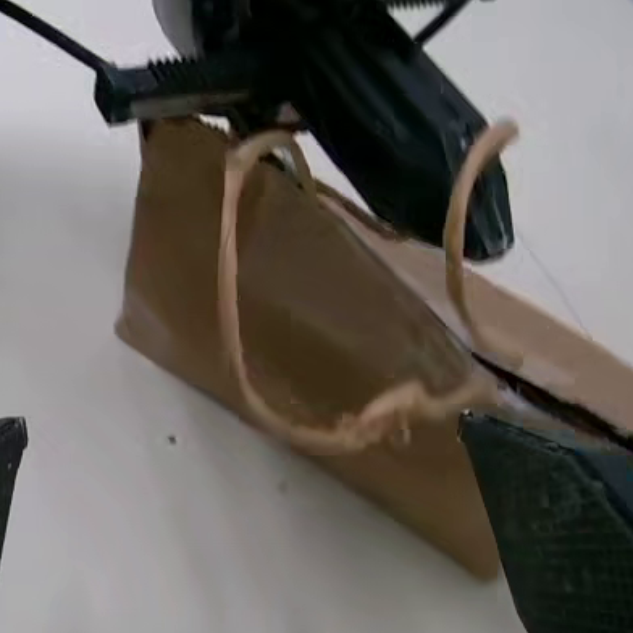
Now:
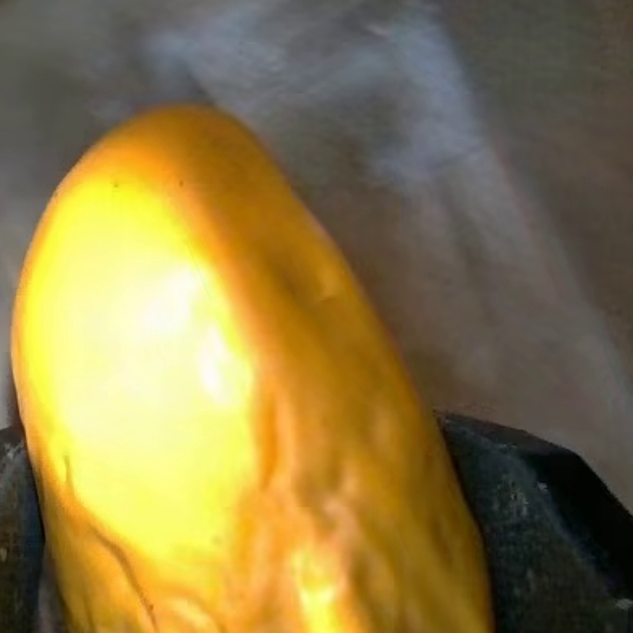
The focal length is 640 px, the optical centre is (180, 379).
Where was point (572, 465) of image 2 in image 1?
on the gripper
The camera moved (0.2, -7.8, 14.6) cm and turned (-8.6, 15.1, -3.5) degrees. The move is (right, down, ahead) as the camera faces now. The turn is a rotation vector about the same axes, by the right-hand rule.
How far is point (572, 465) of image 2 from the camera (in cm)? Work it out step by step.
In image 1: it moves with the camera, so can't triangulate
Depth ≈ 7.1 cm
